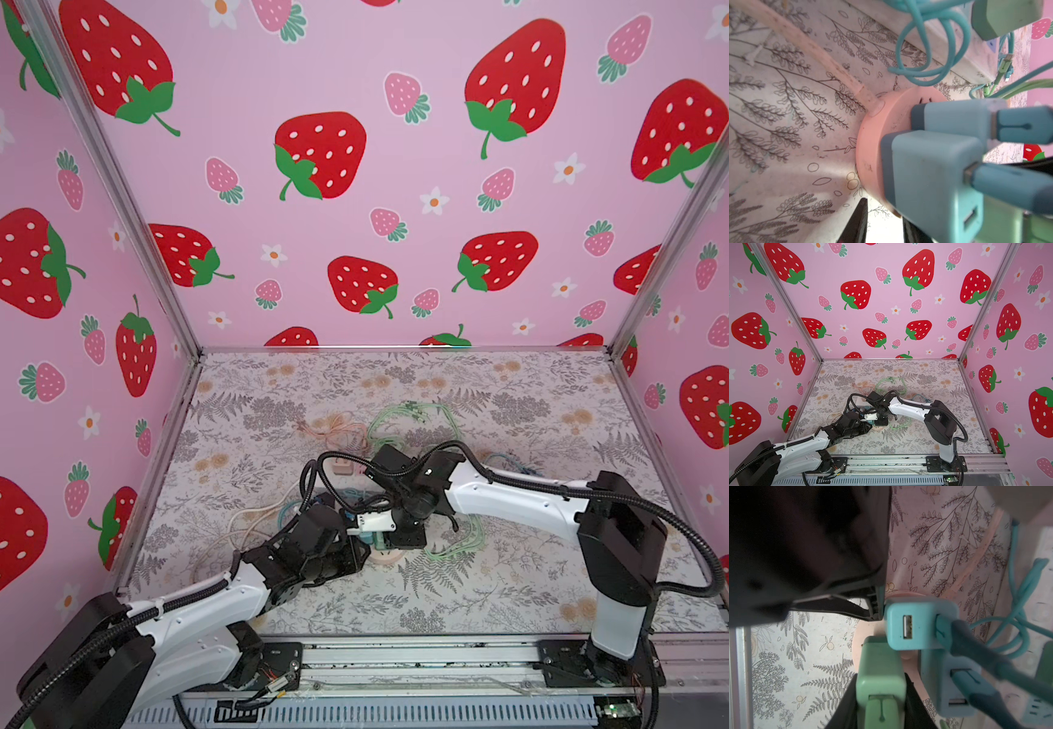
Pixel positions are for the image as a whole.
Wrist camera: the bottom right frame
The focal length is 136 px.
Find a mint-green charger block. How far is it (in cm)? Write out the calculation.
Location: (880, 671)
Opposite edges: (858, 672), (904, 672)
Apparent size = 904 − 858 = 46 px
Actual size ≈ 2.4 cm
Distance = focal length × actual size / apparent size = 136 × 2.4 / 46 = 7.1 cm
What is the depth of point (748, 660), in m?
0.16
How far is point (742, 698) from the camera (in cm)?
16.3
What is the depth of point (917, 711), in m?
0.06
